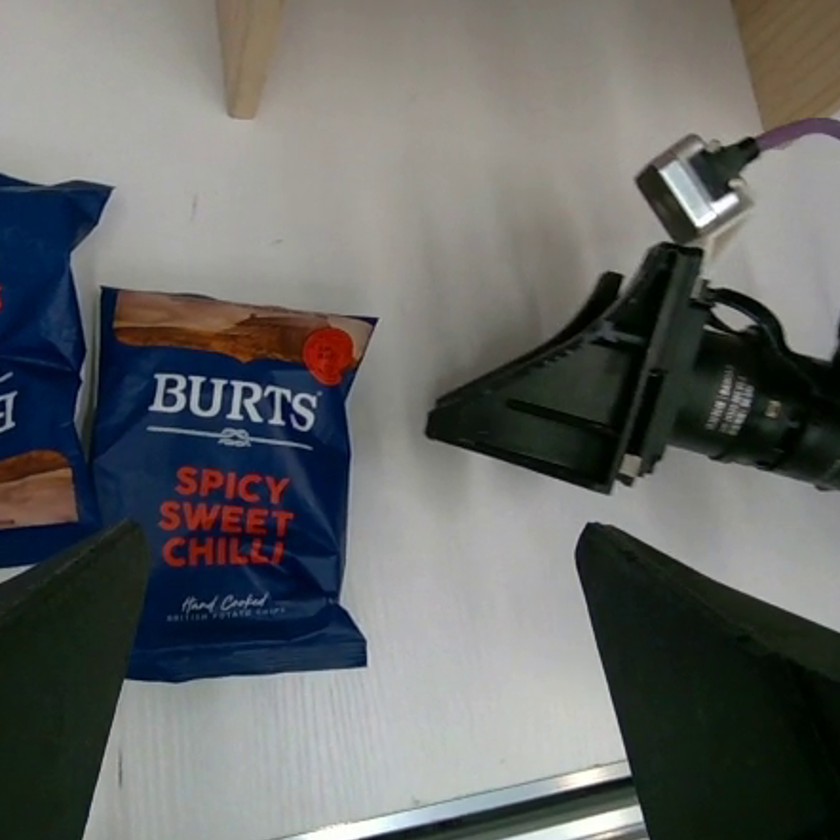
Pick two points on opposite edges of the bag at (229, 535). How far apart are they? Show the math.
True size: about 17.2 cm
Edges: (227, 673), (235, 304)
Apparent size = sqrt((235 - 227)^2 + (673 - 304)^2) = 369 px
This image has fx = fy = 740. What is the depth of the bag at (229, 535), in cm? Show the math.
Depth = focal length * true size / apparent size = 740 * 17.2 / 369 = 34.5 cm
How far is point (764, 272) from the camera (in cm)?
50.5
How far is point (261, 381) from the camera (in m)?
0.345
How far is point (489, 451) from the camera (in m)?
0.316
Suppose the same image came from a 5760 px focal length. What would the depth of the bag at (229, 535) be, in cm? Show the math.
Depth = focal length * true size / apparent size = 5760 * 17.2 / 369 = 268.5 cm
